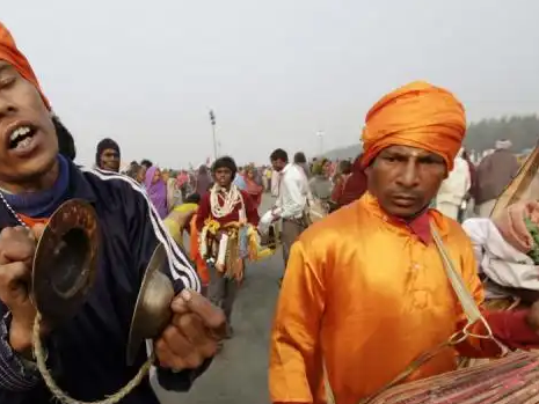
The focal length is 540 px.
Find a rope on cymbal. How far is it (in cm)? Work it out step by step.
Position in the image: (75, 401)
Edge pixels: (35, 360), (123, 397)
Size in the image = sqrt((123 - 35)^2 + (397 - 360)^2) = 95 px
True size: about 14.6 cm
Distance = focal length * true size / size in the image = 540 * 14.6 / 95 = 83.0 cm
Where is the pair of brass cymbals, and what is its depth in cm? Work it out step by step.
Position in the image: (79, 274)
Edge pixels: (39, 240), (166, 325)
Size in the image = sqrt((166 - 39)^2 + (325 - 240)^2) = 153 px
True size: about 22.2 cm
Distance = focal length * true size / size in the image = 540 * 22.2 / 153 = 78.4 cm
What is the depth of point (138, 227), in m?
1.106
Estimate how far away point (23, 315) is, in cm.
77.1
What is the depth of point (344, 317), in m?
1.266
